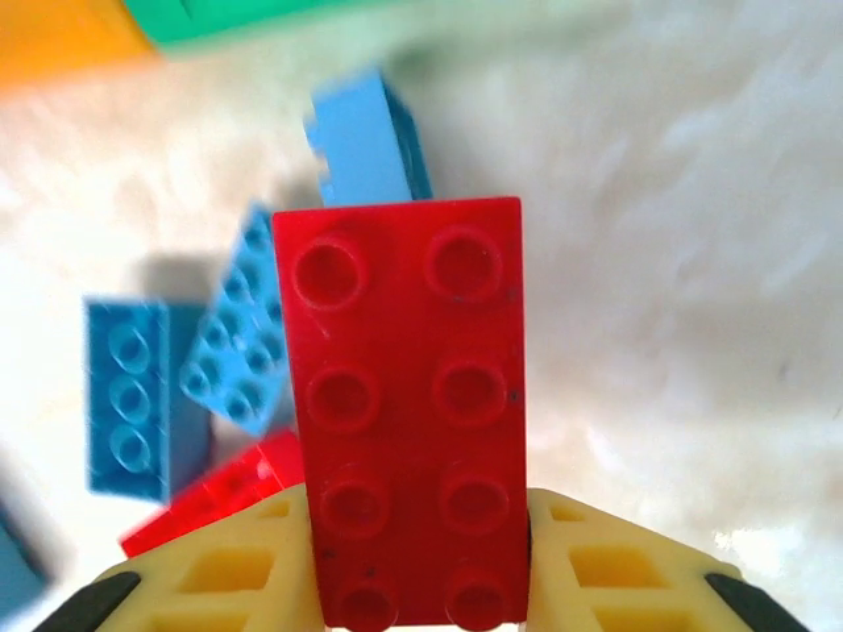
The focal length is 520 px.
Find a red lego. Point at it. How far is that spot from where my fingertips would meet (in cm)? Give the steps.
Where the fingertips would meet: at (425, 517), depth ≈ 9.3 cm
Red lego: at (402, 295), depth ≈ 6.7 cm
Ahead = object depth - fingertip depth = 6.7 - 9.3 = -2.6 cm
Right of the fingertips ≈ -0.3 cm
Down from the fingertips ≈ -3.9 cm
Total distance = √(ahead² + right² + down²) = √((-2.6)² + (-0.3)² + (-3.9)²) = 4.7 cm
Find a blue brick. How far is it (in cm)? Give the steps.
Pixel: (148, 431)
Edges: (147, 303), (150, 498)
Size in pixels = √((150 - 147)² + (498 - 303)²) = 195 px
Physical size ≈ 6.2 cm
Distance = focal length × physical size / size in pixels = 520 × 6.2 / 195 = 16.5 cm
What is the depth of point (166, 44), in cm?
14.4
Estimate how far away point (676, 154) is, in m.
0.14
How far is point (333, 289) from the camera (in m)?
0.07
